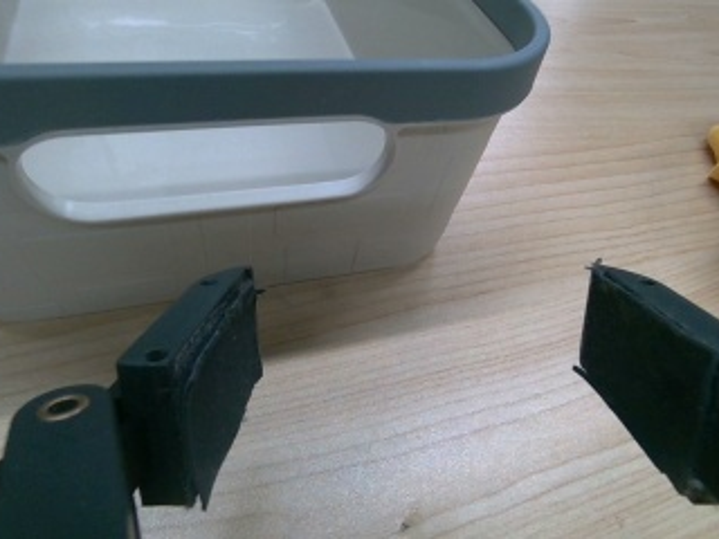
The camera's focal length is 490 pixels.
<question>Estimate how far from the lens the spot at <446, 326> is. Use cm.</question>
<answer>Approx. 17.7 centimetres.</answer>
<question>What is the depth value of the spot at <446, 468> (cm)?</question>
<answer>Approx. 14.5 centimetres.</answer>
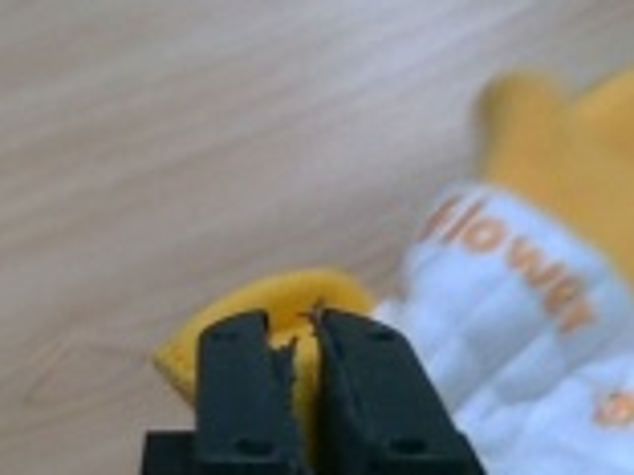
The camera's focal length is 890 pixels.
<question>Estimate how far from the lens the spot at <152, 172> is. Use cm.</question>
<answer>Approx. 25.9 centimetres.</answer>
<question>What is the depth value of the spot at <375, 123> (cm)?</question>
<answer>Approx. 27.4 centimetres.</answer>
